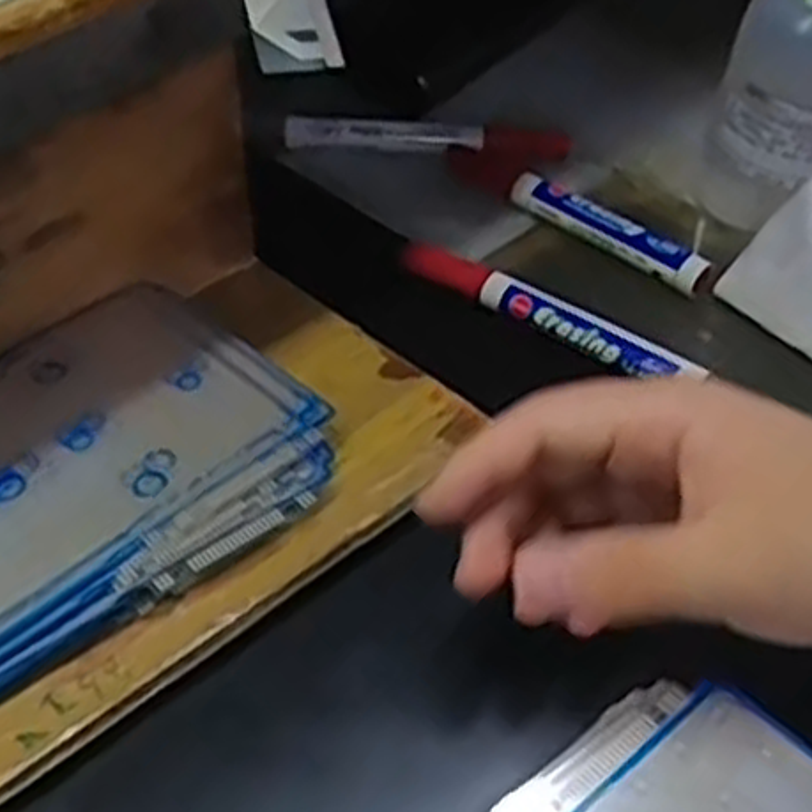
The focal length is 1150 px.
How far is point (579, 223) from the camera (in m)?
0.517
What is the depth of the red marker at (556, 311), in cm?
47.5
